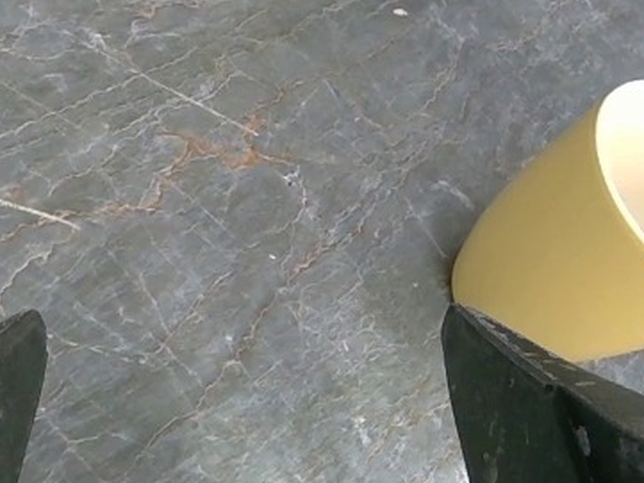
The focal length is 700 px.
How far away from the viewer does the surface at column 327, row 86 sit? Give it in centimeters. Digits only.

32.7

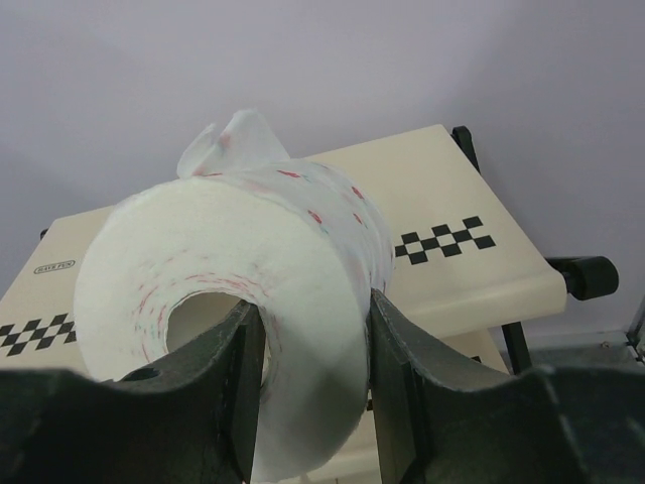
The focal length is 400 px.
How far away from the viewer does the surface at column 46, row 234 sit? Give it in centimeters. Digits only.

44.1

